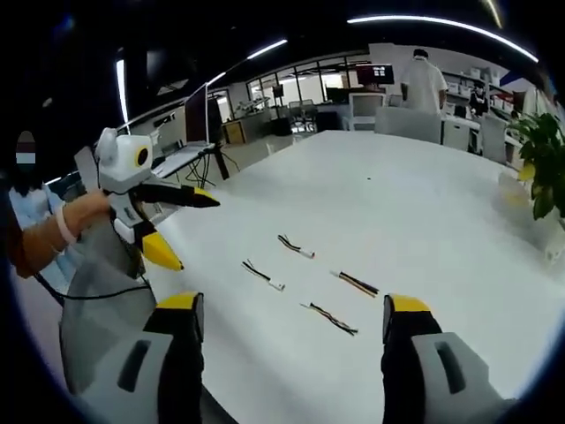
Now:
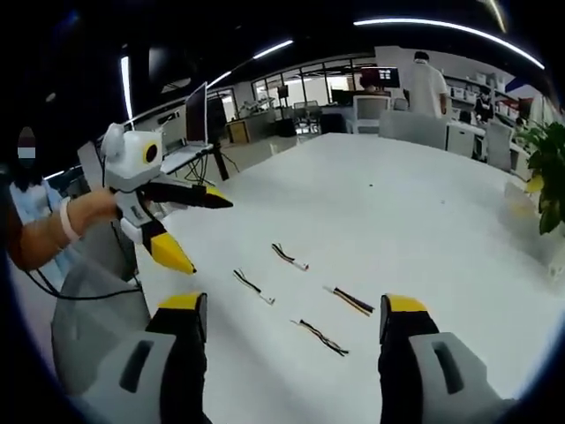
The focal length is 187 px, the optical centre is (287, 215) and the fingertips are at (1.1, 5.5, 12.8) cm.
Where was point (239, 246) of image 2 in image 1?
[245, 239]
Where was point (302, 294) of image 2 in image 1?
[310, 280]
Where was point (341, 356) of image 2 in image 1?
[350, 335]
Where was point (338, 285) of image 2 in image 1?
[343, 270]
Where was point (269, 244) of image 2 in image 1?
[275, 236]
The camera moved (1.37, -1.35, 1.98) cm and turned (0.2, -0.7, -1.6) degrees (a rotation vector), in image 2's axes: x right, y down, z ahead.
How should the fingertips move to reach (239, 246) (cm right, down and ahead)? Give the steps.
Match in image 1: (245, 239)
Lens distortion: small
Without the rotation = (245, 239) rotated by (-0.2, 0.7, 1.6) degrees = (247, 238)
Shift in x = 247 − 239 = 8 px, too small to triangulate
Depth by eye ≈ 37.4 cm
Right of the camera ≈ -9.9 cm
Down from the camera ≈ 6.3 cm
Offset = (right, down, depth) − fingertips = (-9.9, 6.3, 37.4) − (1.1, 5.5, 12.8) = (-11.0, 0.8, 24.6) cm
If I closed now, would that point be between the fingertips? no
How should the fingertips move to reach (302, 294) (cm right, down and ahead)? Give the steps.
Match in image 1: (310, 280)
Lens distortion: too large to triangulate
Depth by eye ≈ 25.9 cm
Right of the camera ≈ 2.2 cm
Down from the camera ≈ 11.7 cm
Offset = (right, down, depth) − fingertips = (2.2, 11.7, 25.9) − (1.1, 5.5, 12.8) = (1.1, 6.2, 13.1) cm
If I closed now, would that point be between the fingertips? no
